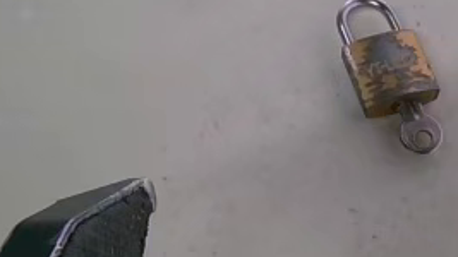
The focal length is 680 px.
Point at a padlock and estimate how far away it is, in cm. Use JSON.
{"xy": [388, 71], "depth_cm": 20.2}
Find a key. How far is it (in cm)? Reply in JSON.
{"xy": [417, 132], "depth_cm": 20.0}
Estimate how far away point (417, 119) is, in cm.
20.2
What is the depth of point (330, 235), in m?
0.186
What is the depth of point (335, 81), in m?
0.211
